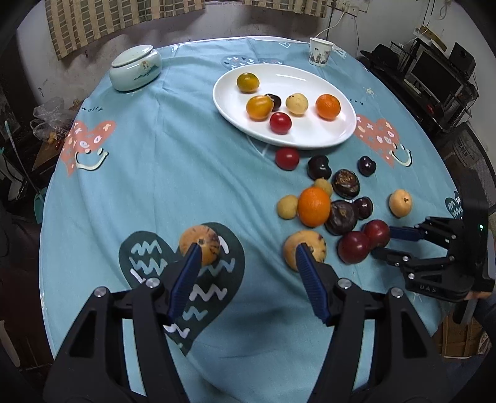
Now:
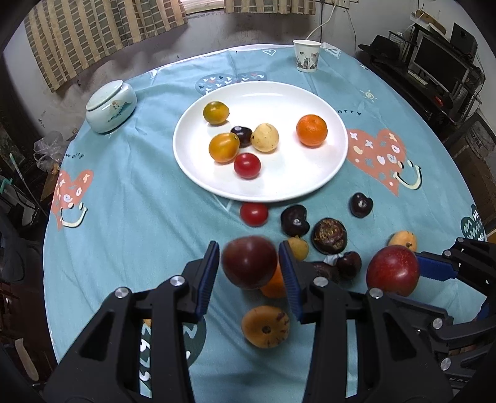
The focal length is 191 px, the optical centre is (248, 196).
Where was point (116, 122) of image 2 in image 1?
[142, 82]
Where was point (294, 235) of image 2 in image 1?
[321, 176]
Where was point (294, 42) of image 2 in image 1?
[311, 39]
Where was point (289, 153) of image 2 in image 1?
[312, 119]
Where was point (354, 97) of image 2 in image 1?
[357, 91]
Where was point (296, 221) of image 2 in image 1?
[322, 166]
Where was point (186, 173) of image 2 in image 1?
[231, 121]
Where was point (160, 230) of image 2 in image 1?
[197, 170]
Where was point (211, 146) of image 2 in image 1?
[248, 105]
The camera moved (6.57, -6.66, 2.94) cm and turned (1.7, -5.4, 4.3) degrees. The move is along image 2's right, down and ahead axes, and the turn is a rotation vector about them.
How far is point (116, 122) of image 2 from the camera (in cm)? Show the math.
Same point in image 1: (142, 82)
Lens distortion: too large to triangulate
Depth ≈ 32.5 cm
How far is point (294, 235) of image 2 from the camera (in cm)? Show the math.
Same point in image 1: (321, 176)
Lens distortion: small
Without the rotation = (321, 176) rotated by (-1.7, 5.4, -4.3) degrees = (341, 175)
Shift in y = 175 - 235 = -60 px
Pixels from centre = 175 - 196 = -21 px
Depth = (focal length · move down - pixels from centre · move ahead) / shift = (191 · (-6.66) - (-21) · 2.94) / (-60) = (-1272.06 - (-61.74)) / (-60) = -1210.32 / (-60) = 20.2 cm
